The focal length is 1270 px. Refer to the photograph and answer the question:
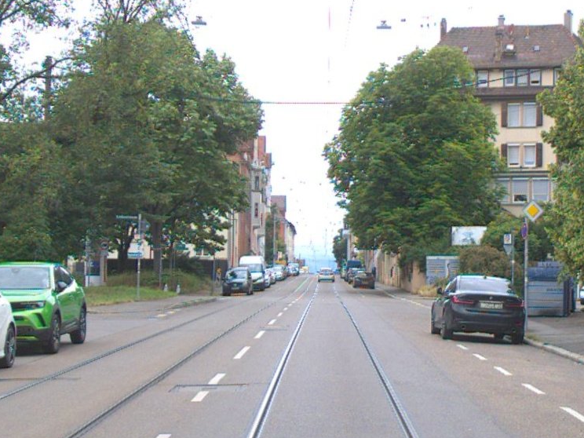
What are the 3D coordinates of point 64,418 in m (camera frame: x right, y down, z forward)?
(-2.28, 1.91, 12.81)

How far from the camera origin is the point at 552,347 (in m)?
25.3

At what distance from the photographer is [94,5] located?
52471 mm

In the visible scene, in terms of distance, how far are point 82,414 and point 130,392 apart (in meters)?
2.25

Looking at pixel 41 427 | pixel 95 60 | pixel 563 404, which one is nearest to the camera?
pixel 41 427

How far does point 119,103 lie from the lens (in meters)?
50.1

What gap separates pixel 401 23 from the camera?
38117 mm

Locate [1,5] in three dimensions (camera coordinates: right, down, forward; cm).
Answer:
(-1121, -787, 4994)

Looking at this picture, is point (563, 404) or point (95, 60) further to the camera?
point (95, 60)

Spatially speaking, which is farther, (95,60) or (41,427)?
(95,60)

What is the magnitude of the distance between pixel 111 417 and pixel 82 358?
826 cm

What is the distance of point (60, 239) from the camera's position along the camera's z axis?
52.6 m

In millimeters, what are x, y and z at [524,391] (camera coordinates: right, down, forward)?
(2983, 2108, 16062)

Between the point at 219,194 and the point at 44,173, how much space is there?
95.9ft

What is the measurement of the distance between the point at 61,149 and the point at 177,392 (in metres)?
35.0

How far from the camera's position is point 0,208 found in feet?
165

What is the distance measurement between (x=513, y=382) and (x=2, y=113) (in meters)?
43.1

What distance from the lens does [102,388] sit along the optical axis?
1574 centimetres

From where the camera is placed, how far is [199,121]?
74.4 meters

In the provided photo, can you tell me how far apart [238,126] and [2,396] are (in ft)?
208

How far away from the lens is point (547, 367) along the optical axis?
20.7m

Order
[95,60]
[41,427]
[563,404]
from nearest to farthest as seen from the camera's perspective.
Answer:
[41,427], [563,404], [95,60]
